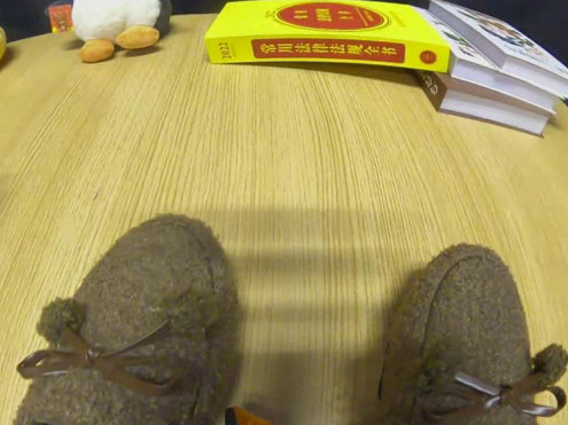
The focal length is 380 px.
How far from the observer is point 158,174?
275 millimetres

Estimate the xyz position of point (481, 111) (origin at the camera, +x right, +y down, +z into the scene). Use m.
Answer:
(0.223, -0.131, 0.360)

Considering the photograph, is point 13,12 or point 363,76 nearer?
point 363,76

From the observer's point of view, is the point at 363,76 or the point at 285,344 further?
the point at 363,76

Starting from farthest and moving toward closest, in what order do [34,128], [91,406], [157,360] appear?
[34,128] → [157,360] → [91,406]

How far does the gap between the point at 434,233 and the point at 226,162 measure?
165 millimetres

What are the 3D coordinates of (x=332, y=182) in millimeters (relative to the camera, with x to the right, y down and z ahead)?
(36, -26, 278)

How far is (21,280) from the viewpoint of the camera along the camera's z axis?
20.8cm

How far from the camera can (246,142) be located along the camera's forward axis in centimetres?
30.2

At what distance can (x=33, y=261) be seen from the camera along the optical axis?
219 millimetres

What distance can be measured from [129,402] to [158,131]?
0.27m

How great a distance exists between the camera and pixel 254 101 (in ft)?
1.12

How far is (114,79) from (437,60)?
357 mm

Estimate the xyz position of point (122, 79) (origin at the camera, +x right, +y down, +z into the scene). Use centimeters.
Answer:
(-16.9, -17.9, 37.4)

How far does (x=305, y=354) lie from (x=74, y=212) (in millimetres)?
200

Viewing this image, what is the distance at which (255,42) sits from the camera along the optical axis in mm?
365

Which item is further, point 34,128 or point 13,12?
point 13,12

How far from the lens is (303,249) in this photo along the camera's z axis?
9.41 inches

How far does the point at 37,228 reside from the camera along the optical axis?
0.24m

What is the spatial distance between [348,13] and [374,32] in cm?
8.4

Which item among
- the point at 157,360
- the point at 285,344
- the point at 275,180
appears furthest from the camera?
the point at 275,180

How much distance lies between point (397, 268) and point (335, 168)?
10.0 centimetres

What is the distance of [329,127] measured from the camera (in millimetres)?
321
